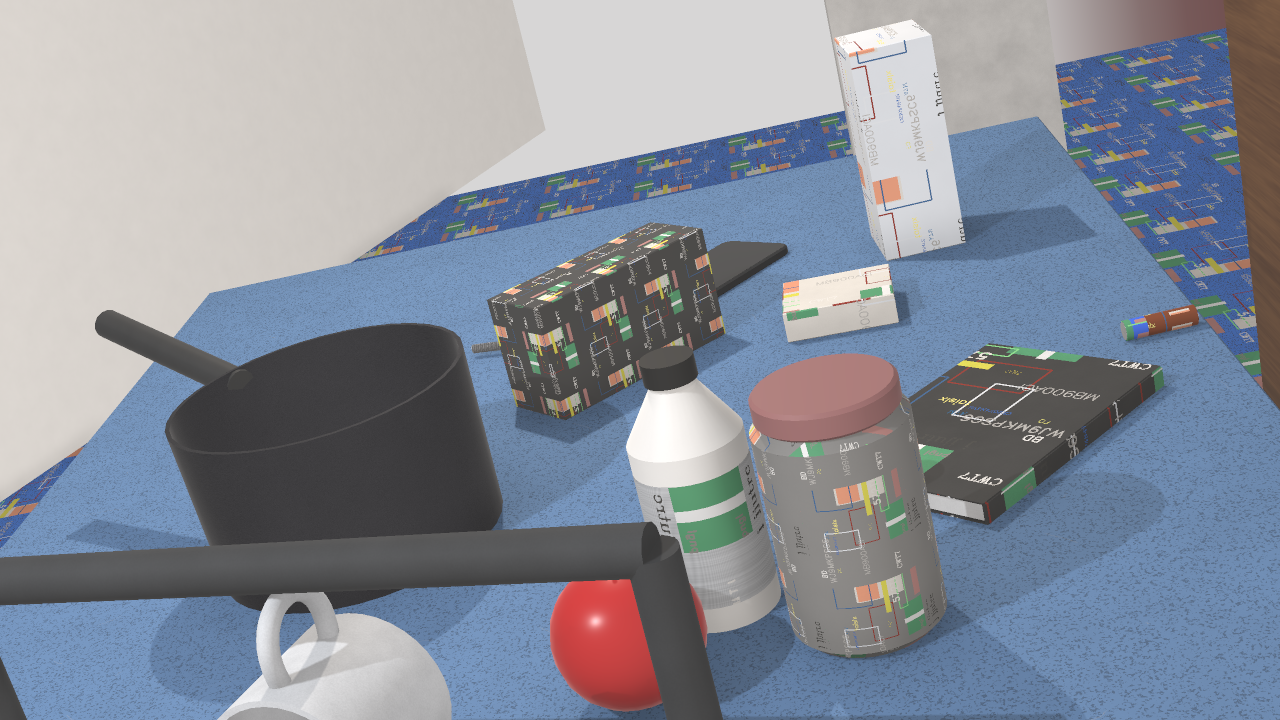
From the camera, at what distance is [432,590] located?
103.5 cm

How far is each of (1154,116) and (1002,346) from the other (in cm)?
388.3

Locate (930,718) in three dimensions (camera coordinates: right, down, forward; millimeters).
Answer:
(139, 171, 794)

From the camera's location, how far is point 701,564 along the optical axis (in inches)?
35.26

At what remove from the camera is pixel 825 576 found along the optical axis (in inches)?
32.88

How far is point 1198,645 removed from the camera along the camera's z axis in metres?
0.799

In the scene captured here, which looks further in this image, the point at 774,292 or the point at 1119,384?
the point at 774,292

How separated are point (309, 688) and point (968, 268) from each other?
0.774 m

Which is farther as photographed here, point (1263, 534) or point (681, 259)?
point (681, 259)

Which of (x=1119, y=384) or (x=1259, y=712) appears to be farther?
(x=1119, y=384)

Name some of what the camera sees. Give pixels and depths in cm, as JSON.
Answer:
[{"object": "jar", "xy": [847, 504], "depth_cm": 81.6}, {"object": "bottle", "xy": [703, 490], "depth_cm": 87.9}]

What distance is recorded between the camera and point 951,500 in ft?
3.178

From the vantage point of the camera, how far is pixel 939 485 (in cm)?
98.1

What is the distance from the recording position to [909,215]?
4.561 ft

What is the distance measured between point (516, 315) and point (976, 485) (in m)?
0.404

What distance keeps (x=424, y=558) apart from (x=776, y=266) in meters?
0.813

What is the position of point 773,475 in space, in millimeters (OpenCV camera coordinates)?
(67, 58, 828)

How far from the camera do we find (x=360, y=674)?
0.740 m
